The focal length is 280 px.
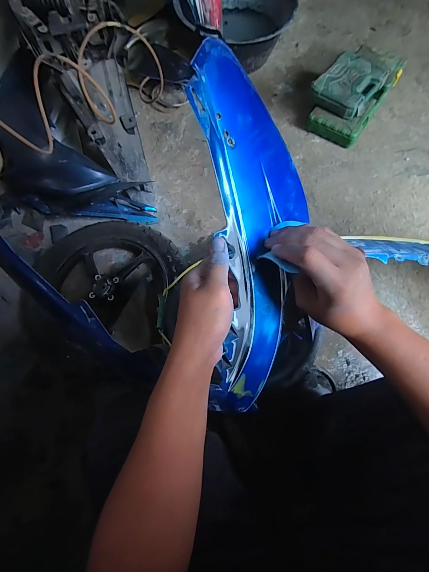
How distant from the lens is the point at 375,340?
277 millimetres

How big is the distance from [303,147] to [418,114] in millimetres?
503

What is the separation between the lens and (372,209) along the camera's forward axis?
0.966 metres

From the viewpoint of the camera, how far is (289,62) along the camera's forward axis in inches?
50.01

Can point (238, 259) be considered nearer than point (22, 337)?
Yes

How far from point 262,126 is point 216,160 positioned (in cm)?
6.7

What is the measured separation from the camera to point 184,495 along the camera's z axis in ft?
0.846

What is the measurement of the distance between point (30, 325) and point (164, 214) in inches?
21.98

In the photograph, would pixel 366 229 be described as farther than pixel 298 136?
No

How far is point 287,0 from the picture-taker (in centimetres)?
120.2

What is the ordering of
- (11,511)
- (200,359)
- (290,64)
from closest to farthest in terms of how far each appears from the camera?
1. (200,359)
2. (11,511)
3. (290,64)

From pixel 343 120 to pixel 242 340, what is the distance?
1055mm

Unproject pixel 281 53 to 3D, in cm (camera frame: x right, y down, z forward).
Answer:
(30.7, -104.8, 129.7)

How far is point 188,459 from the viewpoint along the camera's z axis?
0.864 ft

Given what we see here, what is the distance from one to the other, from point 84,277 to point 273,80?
1.144 m

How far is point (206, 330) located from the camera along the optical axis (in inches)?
10.24

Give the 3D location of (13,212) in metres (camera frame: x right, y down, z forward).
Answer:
(-0.716, -0.258, 1.026)

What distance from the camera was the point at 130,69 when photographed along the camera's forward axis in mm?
1274

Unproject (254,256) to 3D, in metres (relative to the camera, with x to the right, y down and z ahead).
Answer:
(0.044, -0.031, 0.305)

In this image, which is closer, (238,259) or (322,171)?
(238,259)

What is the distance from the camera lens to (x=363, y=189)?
3.250 feet

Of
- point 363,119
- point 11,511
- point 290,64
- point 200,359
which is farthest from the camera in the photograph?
point 290,64

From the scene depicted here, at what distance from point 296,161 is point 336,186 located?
7.11 inches
